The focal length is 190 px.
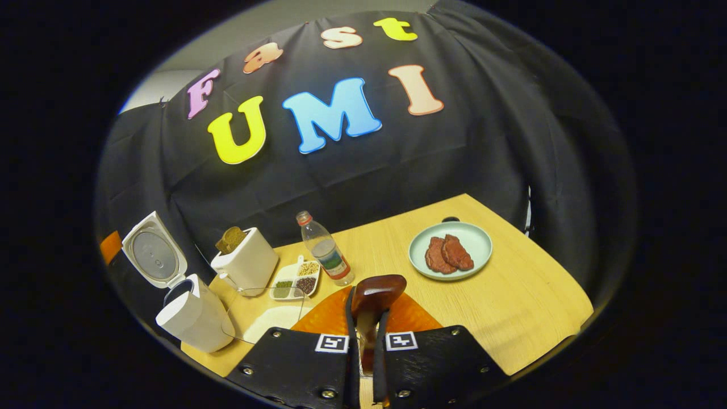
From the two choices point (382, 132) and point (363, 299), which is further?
point (382, 132)

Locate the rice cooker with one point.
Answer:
(190, 315)

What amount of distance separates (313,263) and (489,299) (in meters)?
0.472

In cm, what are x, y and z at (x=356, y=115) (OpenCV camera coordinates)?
(-3.2, -40.3, 61.9)

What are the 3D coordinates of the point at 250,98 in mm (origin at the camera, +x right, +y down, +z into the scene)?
(-508, -550, 543)

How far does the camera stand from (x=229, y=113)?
0.548 meters

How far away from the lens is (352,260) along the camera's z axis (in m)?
0.496

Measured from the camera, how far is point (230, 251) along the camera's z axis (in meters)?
0.421

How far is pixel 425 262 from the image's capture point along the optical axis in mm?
389

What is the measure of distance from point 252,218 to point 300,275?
1.486 ft

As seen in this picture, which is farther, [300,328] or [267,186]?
[267,186]

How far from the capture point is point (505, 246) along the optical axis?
326mm

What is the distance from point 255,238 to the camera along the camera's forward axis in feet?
1.663

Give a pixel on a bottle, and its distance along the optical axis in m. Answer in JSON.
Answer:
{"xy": [326, 249], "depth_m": 0.362}

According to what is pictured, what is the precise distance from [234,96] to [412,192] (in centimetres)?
98.0

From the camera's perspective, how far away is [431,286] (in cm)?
32.7

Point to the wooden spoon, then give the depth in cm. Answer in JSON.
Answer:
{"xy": [375, 296], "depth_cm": 8.8}

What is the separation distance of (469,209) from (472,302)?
36.7 cm

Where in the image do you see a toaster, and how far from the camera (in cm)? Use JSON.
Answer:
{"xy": [246, 264], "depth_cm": 42.3}

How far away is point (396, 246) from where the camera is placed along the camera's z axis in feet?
1.626

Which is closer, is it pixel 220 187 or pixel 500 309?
pixel 500 309
